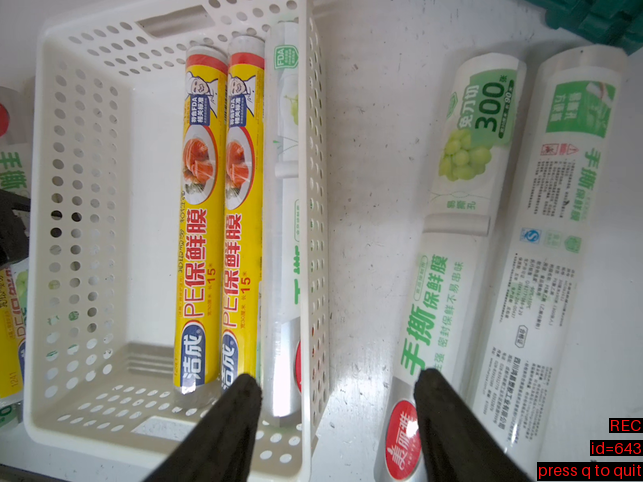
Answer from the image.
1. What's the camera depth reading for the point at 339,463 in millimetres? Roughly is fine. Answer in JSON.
{"answer_mm": 250}
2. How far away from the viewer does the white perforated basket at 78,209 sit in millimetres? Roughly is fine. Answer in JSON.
{"answer_mm": 273}
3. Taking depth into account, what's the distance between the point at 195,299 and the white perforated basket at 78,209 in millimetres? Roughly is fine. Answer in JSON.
{"answer_mm": 150}
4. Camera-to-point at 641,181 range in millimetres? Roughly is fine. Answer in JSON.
{"answer_mm": 198}
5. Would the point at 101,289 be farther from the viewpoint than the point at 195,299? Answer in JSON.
{"answer": true}
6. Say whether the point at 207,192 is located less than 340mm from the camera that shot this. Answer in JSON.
{"answer": true}
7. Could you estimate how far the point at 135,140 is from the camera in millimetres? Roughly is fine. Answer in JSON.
{"answer_mm": 316}
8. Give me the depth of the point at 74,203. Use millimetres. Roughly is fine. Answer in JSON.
{"answer_mm": 273}
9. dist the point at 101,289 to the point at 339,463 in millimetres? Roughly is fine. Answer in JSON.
{"answer_mm": 287}
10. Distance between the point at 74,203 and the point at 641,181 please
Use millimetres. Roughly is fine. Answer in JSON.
{"answer_mm": 494}
